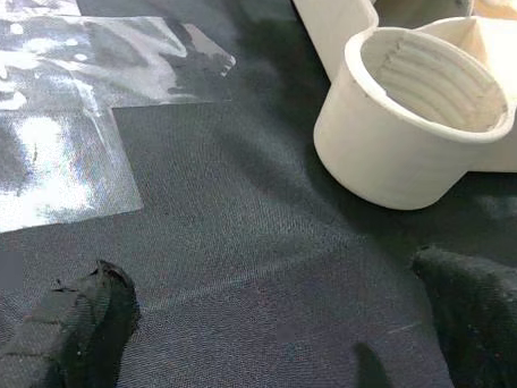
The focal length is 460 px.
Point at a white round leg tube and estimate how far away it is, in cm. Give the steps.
Location: (417, 79)
Opposite edges: (383, 205), (446, 42)
Apparent size = sqrt((446 - 383)^2 + (205 - 42)^2) = 175 px
Physical size ≈ 7.0 cm
Depth = focal length * physical size / apparent size = 460 * 7.0 / 175 = 18.4 cm
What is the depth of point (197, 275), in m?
0.148
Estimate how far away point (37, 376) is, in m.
0.065
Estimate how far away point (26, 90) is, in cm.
17.9
